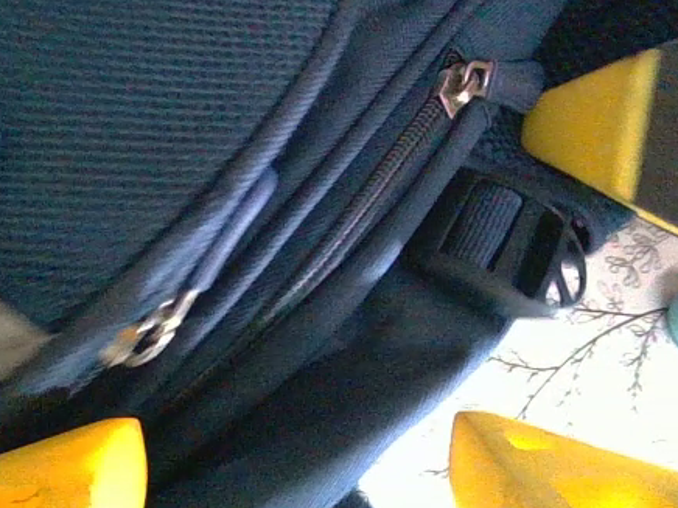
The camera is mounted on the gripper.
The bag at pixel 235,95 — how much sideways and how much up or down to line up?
left by 0.011m, up by 0.047m
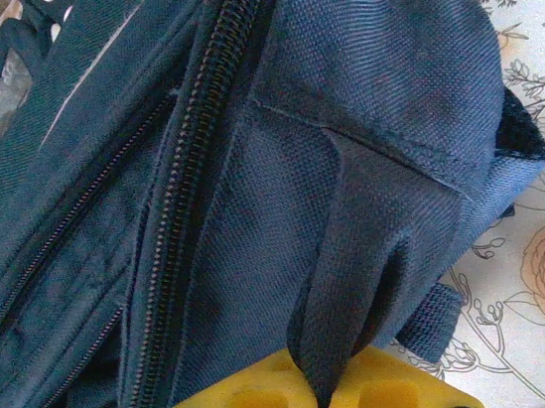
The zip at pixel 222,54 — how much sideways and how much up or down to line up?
left by 0.021m, up by 0.069m
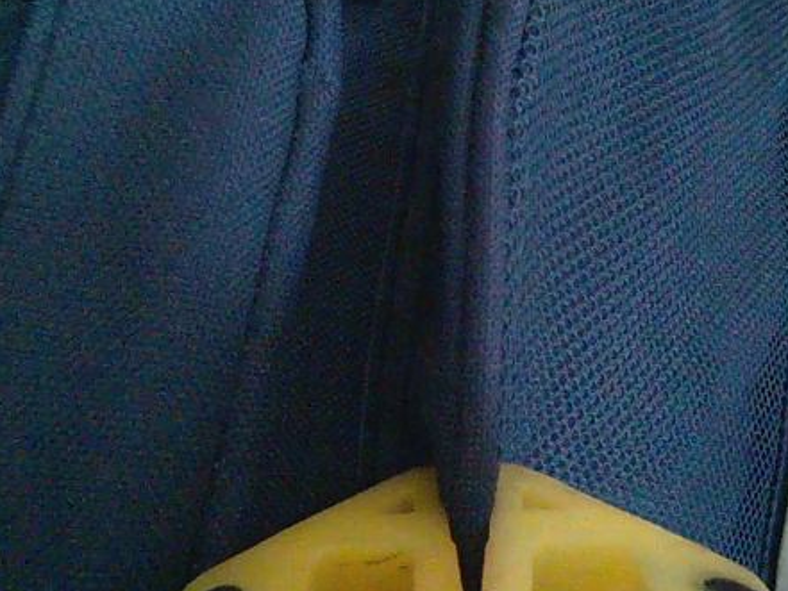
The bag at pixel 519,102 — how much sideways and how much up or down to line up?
right by 0.006m, up by 0.050m
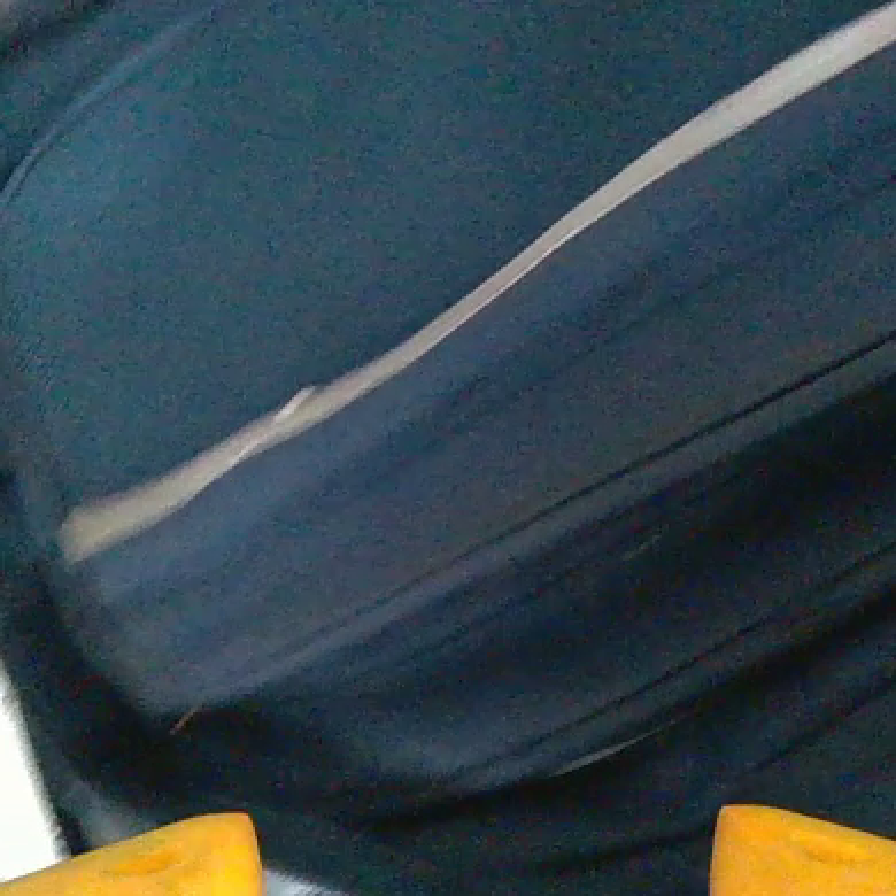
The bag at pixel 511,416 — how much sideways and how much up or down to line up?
right by 0.006m, up by 0.017m
